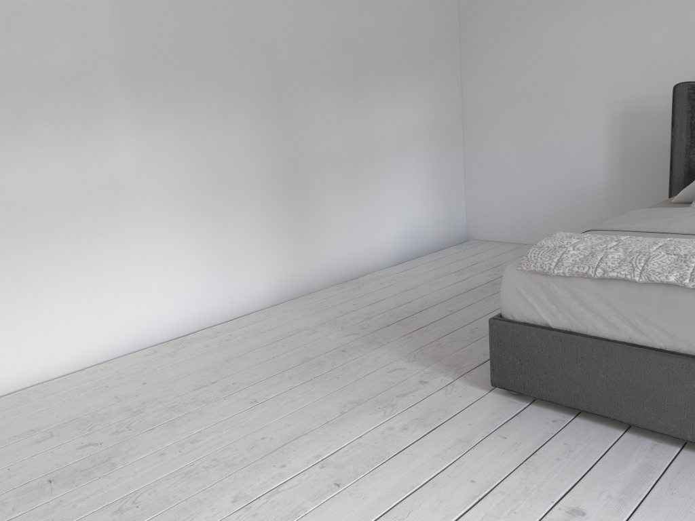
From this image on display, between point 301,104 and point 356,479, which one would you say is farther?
point 301,104

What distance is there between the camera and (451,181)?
5.12m

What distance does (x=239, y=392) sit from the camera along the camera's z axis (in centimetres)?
258

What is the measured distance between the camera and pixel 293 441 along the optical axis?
2.13 meters

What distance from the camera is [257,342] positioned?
10.4 feet

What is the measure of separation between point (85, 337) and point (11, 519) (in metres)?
1.32

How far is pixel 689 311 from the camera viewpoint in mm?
1778

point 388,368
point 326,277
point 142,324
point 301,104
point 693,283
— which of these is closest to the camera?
point 693,283

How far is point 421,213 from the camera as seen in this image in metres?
4.87

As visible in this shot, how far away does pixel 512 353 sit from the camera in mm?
2260

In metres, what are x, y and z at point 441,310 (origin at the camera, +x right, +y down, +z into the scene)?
(0.54, 0.30, 3.45)

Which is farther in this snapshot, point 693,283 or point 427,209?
point 427,209

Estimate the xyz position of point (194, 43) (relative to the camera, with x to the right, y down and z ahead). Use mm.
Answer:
(-840, -1179, 3304)

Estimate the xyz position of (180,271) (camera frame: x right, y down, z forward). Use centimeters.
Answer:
(-94, 7, 339)

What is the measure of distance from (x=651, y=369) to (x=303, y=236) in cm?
250

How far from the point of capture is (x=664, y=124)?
405cm

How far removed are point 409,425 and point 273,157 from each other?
2126 mm

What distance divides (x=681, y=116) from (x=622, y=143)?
0.75 metres

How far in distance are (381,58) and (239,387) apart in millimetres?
2763

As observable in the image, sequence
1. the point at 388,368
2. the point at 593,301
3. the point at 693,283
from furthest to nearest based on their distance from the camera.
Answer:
the point at 388,368
the point at 593,301
the point at 693,283

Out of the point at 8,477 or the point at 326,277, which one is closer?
the point at 8,477

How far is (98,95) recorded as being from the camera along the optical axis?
2968 millimetres

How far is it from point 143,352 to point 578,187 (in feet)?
10.9
